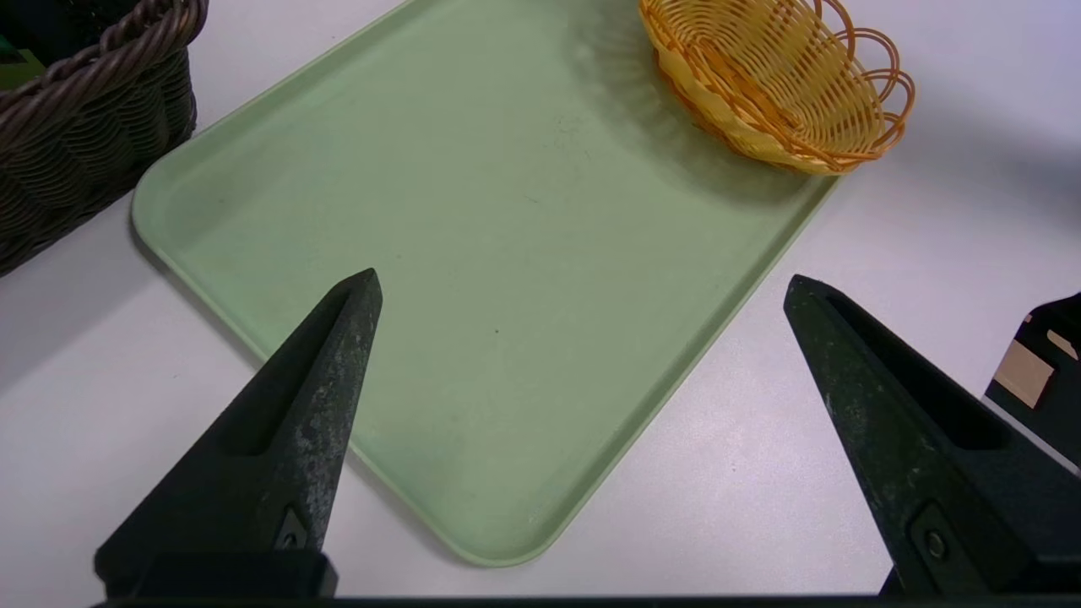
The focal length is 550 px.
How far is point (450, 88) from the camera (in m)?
0.325
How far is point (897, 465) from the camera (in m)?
0.085
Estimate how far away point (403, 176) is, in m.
0.302
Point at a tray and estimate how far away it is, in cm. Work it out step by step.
Position in the image: (478, 157)
Opposite edges: (308, 66), (671, 390)
Size in the image = √((671 - 308)² + (390 - 66)²) = 487 px
Actual size ≈ 27.1 cm
Distance from the camera = focal length · actual size / size in the image = 550 · 27.1 / 487 = 30.6 cm
